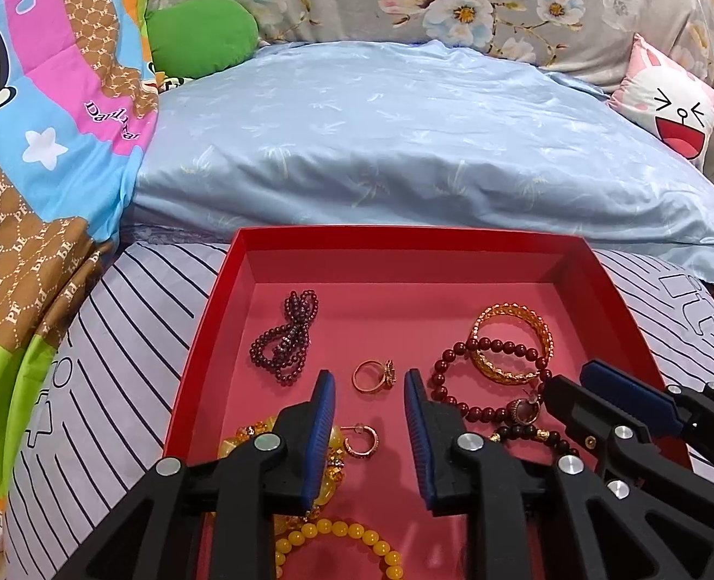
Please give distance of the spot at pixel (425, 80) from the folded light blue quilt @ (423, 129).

29.1 cm

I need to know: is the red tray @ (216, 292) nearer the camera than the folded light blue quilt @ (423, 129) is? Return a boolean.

true

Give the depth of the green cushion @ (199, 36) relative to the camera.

59.9 cm

